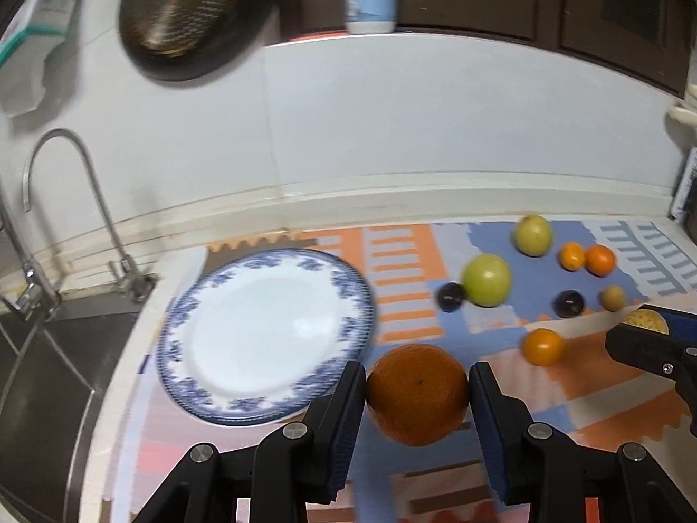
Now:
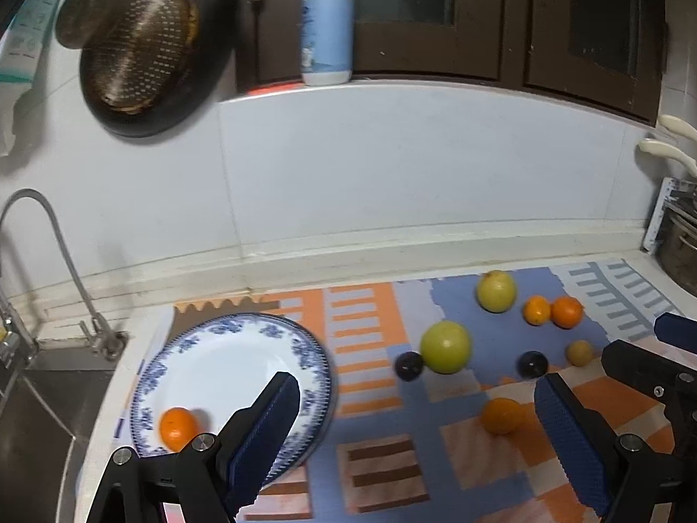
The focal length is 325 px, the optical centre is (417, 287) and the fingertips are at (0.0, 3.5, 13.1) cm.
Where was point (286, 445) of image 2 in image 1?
[326, 370]
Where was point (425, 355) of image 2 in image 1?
[466, 285]
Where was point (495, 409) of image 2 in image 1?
[535, 340]
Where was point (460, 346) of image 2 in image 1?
[502, 278]
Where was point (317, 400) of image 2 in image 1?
[358, 326]
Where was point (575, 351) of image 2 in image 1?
[609, 295]
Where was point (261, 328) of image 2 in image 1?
[300, 262]
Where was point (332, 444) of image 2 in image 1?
[372, 369]
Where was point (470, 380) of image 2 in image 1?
[509, 315]
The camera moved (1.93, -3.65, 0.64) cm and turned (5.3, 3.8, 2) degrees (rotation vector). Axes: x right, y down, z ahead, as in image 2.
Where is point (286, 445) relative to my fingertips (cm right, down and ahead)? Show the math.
Same point in image 1: (326, 370)
Lens distortion: too large to triangulate
Depth by eye ~ 22.0 cm
Right of the camera ~ -10.3 cm
Down from the camera ~ 12.4 cm
Offset = (right, down, depth) - fingertips = (-10.3, 12.4, 22.0) - (0.0, 3.5, 13.1) = (-10.3, 8.9, 8.9) cm
Is that point where the fingertips would close? no
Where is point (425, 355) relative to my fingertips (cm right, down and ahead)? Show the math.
Same point in image 1: (466, 285)
Lens distortion: small
Without the rotation = (466, 285) rotated by (-5.3, -3.8, -2) degrees = (445, 314)
Shift in y = 314 - 355 = -41 px
Pixels from centre = 314 - 287 = 27 px
Depth = (focal length * move down - pixels from centre * move ahead) / shift = (325 * (-3.65) - 27 * 0.64) / (-41) = (-1186.25 - 17.28) / (-41) = -1203.53 / (-41) = 29.4 cm
Right of the camera = (x - centre x) * depth / focal length = (425 - 417) * 29.4 / 325 = 0.7 cm
Down from the camera = (y - centre y) * depth / focal length = (355 - 287) * 29.4 / 325 = 6.2 cm
Offset = (right, down, depth) - fingertips = (0.7, 6.2, 29.4) - (0.0, 3.5, 13.1) = (0.7, 2.7, 16.3) cm
Is that point where the fingertips would close? no
